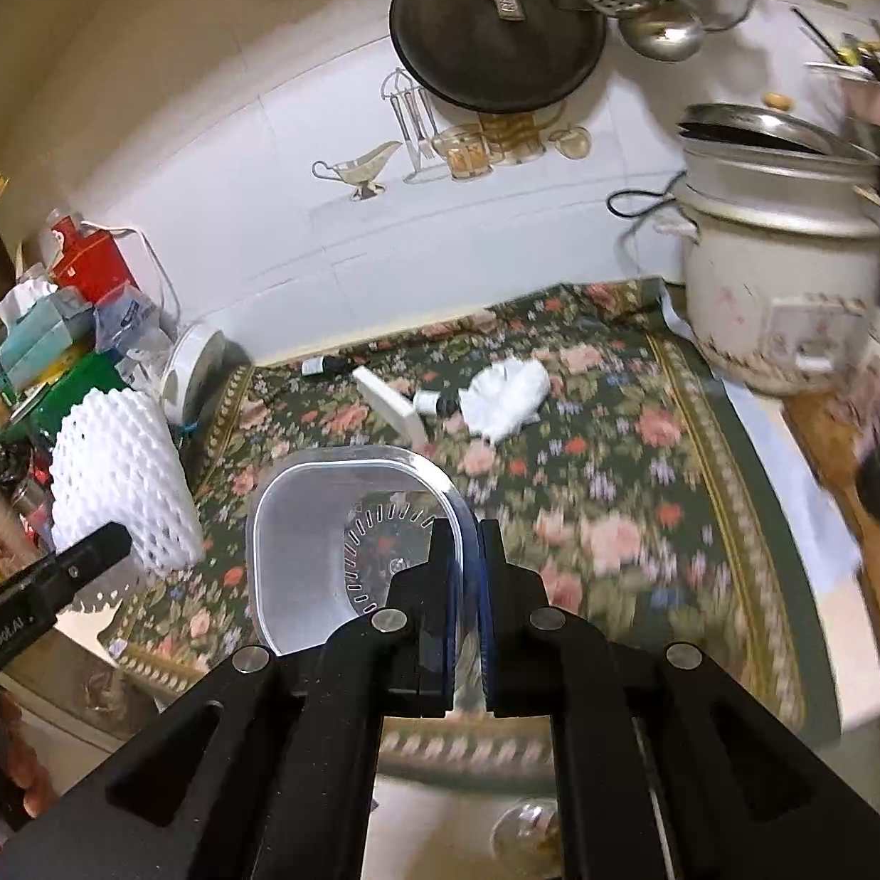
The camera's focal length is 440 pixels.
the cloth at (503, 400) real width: 4.3 inches
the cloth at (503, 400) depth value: 18.9 inches
